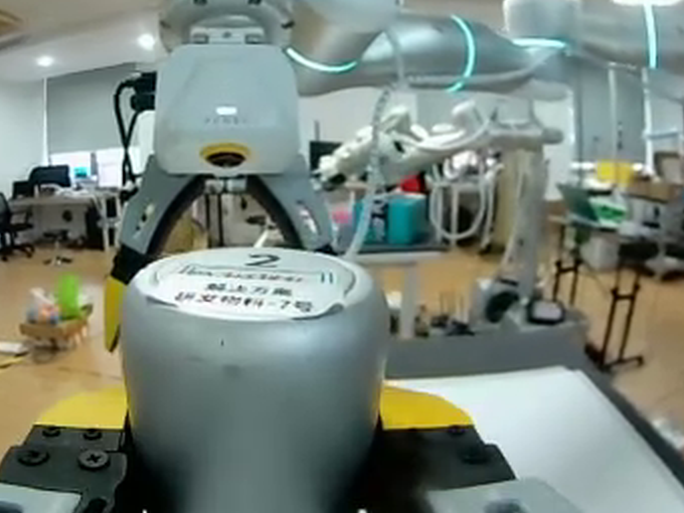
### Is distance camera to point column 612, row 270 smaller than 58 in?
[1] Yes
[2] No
[2] No

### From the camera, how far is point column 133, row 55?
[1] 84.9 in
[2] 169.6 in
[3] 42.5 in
[2] 169.6 in

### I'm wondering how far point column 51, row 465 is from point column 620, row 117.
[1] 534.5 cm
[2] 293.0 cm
[1] 534.5 cm

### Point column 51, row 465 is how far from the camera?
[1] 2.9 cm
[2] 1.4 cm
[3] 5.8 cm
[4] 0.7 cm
[3] 5.8 cm

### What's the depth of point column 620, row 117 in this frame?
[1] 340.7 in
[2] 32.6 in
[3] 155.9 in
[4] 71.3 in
[3] 155.9 in

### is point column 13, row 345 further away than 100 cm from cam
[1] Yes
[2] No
[1] Yes

